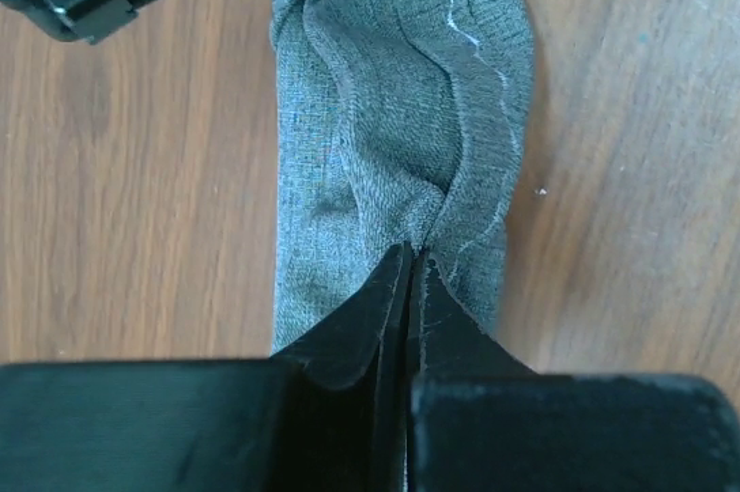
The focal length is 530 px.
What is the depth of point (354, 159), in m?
0.183
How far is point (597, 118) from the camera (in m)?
0.195
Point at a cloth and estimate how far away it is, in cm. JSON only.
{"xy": [403, 50], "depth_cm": 19.4}
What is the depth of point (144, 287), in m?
0.255
